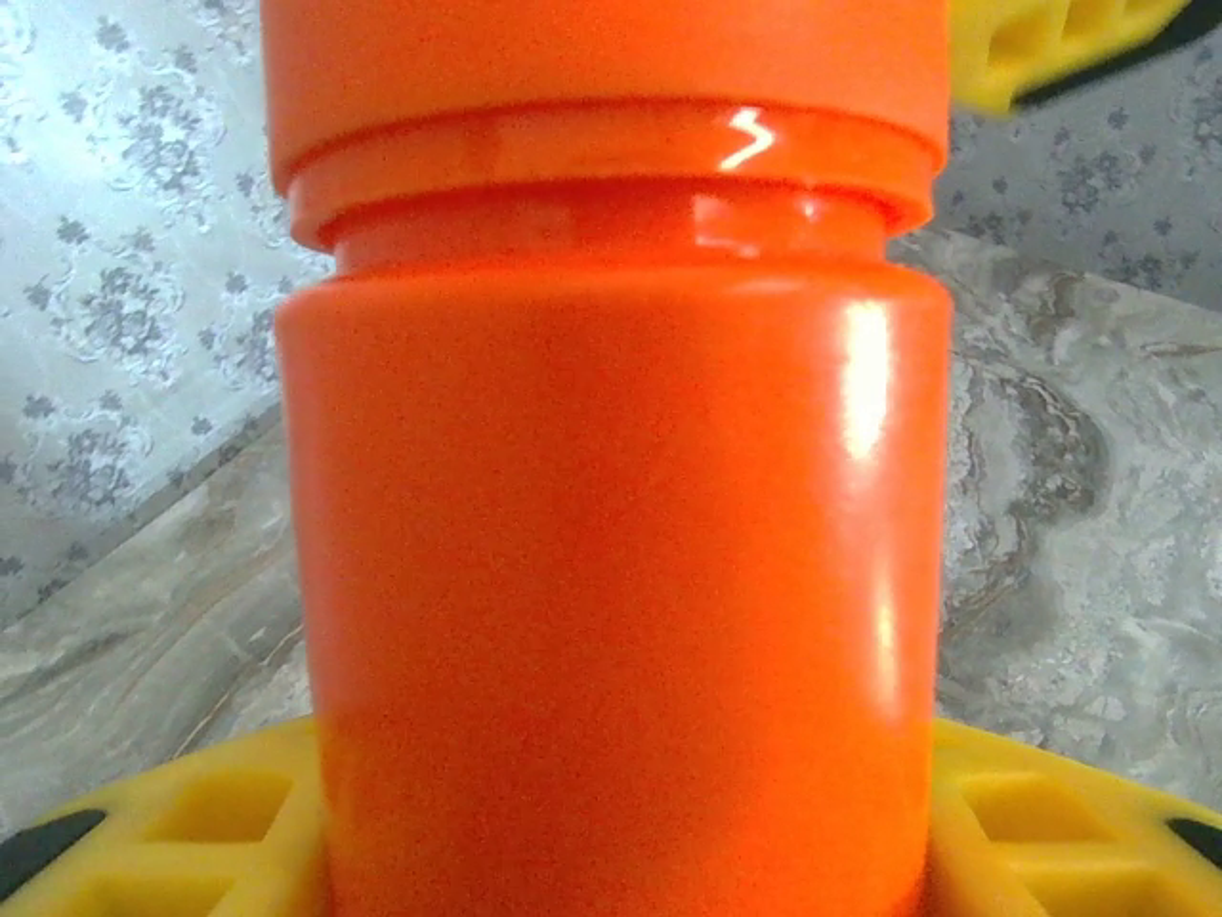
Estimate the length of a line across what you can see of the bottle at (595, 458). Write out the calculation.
True size ≈ 4.9 cm
Endpoints: (291, 458), (944, 458)
Size in pixels = 944 - 291 = 653 px
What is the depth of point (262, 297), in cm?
44.0
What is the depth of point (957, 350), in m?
0.480
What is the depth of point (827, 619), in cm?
5.1
